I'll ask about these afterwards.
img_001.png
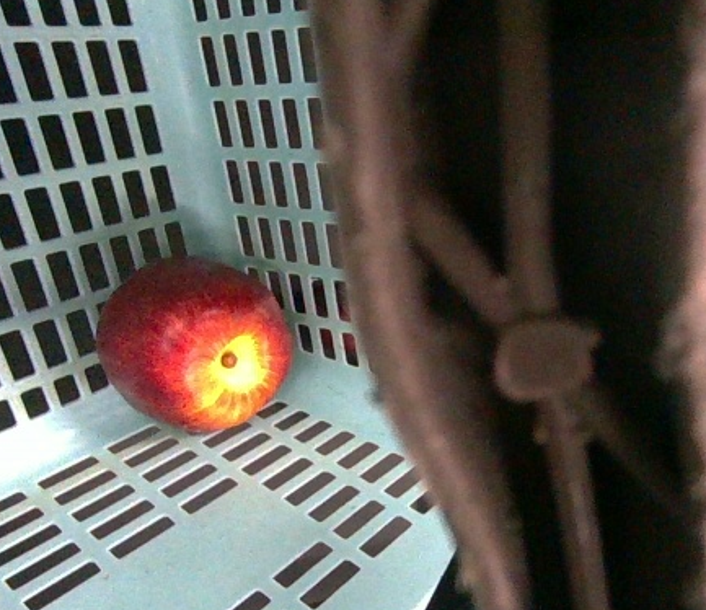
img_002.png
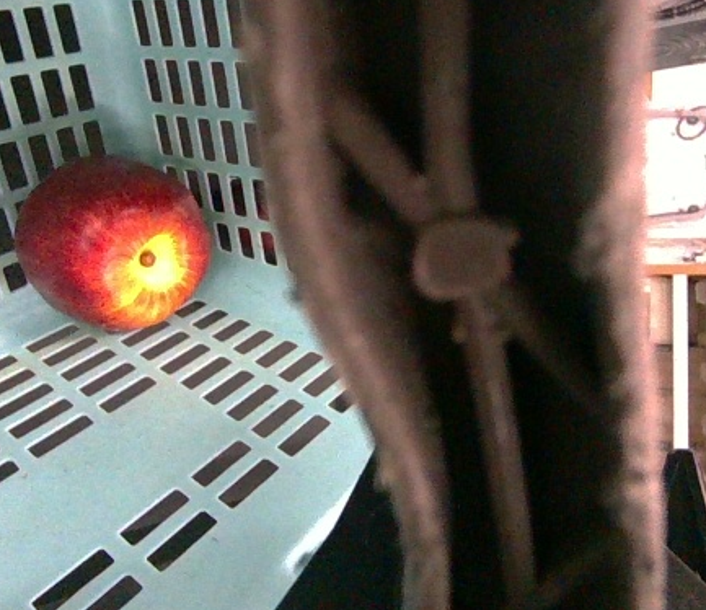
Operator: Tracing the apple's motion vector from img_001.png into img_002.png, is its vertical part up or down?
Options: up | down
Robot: up
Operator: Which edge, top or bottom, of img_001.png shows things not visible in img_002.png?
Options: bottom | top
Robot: top
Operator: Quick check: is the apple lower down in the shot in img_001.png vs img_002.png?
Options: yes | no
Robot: yes
